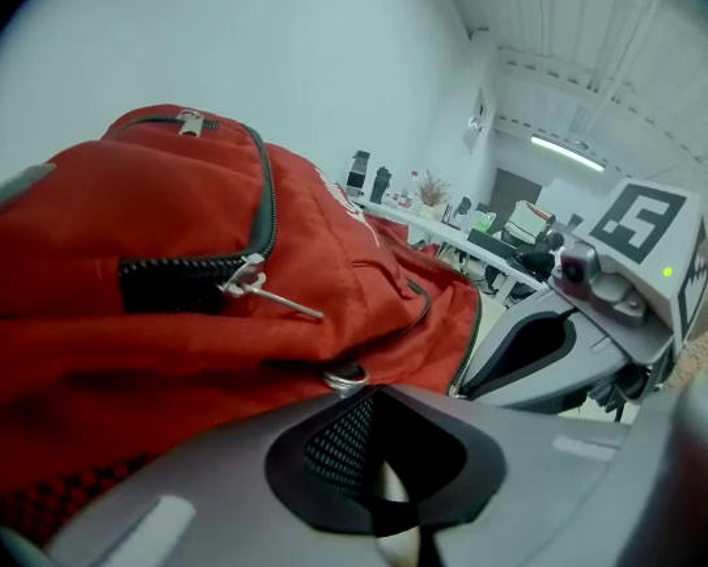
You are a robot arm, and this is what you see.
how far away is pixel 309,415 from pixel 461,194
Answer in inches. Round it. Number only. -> 109
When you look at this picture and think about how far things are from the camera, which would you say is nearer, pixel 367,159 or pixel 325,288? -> pixel 325,288
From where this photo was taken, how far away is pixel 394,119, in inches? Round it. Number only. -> 44
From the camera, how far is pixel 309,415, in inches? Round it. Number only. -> 3
